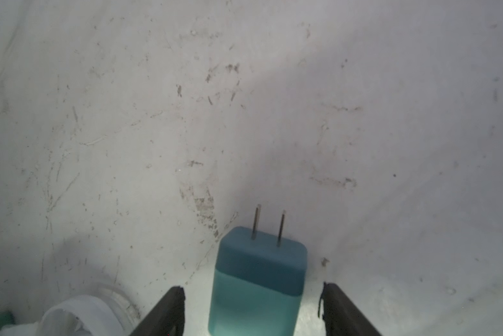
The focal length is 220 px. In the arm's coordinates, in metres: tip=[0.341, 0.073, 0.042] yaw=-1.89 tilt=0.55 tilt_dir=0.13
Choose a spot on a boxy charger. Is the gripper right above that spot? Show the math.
Boxy charger: at (257, 299)
Where the gripper would land: (253, 295)
Offset right in the picture ≈ 0.002 m
Offset up in the picture ≈ -0.002 m
Picture right, in the arm's axes = (cos(yaw), sin(yaw)) = (cos(-1.89), sin(-1.89)) = (-0.314, -0.949)
Picture up, in the arm's axes = (-sin(yaw), cos(yaw)) = (0.949, -0.314)
Move = offset right * picture right + offset up * picture up = 0.002 * (-0.314, -0.949) + (-0.002) * (0.949, -0.314) = (-0.003, -0.001) m
Target = tip + move = (0.341, 0.073) + (-0.003, -0.001) = (0.338, 0.072) m
Length of the move = sqrt((-0.003)^2 + (-0.001)^2) = 0.003 m
Lined up (within 0.02 m)? 0.003 < 0.02, so yes
